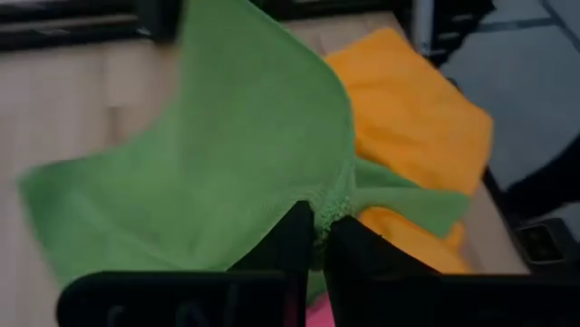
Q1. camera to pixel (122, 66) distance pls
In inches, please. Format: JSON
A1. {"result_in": 16.4}

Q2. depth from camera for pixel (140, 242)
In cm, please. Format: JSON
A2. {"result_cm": 30.9}

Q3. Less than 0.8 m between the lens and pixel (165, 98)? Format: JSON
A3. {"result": true}

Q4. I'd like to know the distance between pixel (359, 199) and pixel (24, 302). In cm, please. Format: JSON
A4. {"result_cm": 36.3}

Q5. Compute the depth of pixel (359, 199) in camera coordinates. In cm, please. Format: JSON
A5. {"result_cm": 33.9}

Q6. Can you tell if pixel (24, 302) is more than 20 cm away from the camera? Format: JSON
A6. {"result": true}

